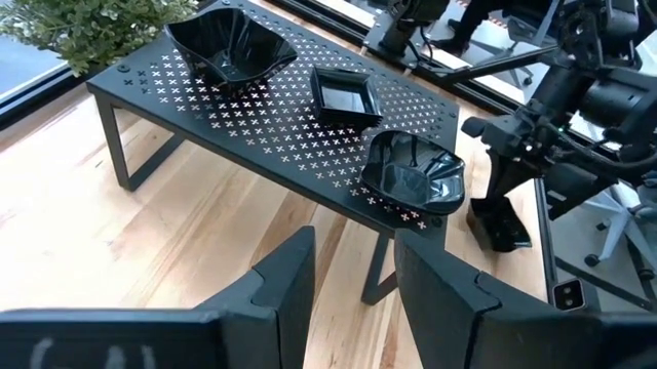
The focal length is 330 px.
[request] You're trying to reach the glossy black wavy-rimmed mini plate at pixel (412, 173). Move left or right?
[a] right [b] left
[reply] a
[request] From the fingertips, how far forward (along the gripper axis) is the glossy black wavy-rimmed mini plate at pixel (412, 173)?
[a] 46 millimetres [b] 117 millimetres [c] 186 millimetres [d] 73 millimetres
[reply] c
